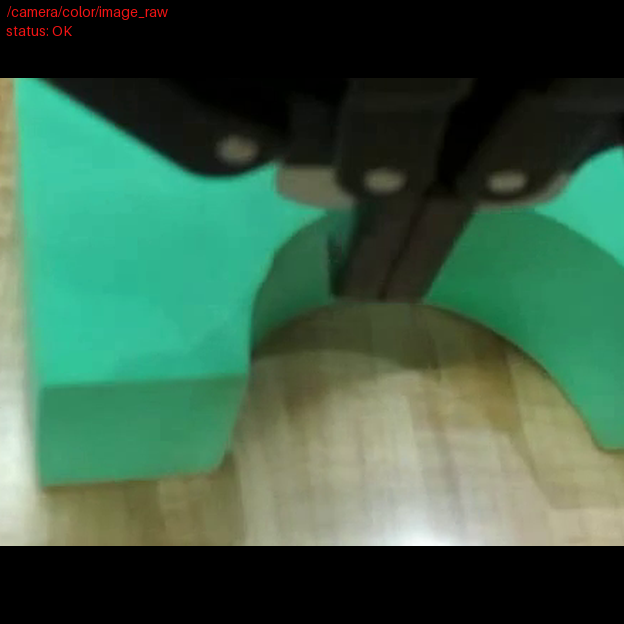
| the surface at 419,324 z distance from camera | 21.6 cm |
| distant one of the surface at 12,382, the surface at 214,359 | the surface at 12,382 |
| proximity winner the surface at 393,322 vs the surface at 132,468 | the surface at 132,468 |
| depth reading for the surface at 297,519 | 18.7 cm |
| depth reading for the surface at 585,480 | 20.4 cm |
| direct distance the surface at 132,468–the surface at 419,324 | 6.9 cm |
